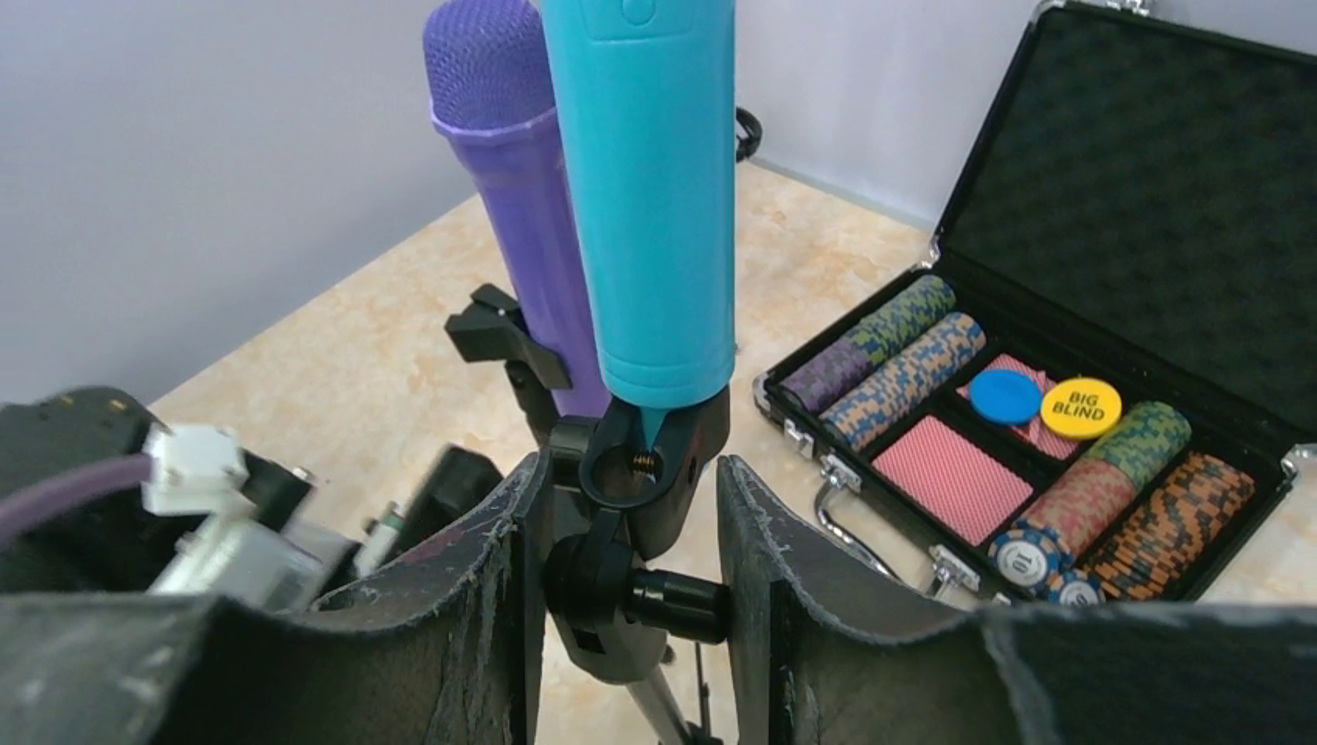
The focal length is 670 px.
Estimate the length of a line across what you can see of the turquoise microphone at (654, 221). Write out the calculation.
Physical size: about 2.9 cm
Edge pixels: (575, 221), (733, 221)
Size in pixels = 733 - 575 = 158 px
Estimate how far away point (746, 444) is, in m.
0.541
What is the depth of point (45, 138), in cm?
57.1
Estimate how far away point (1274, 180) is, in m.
0.413
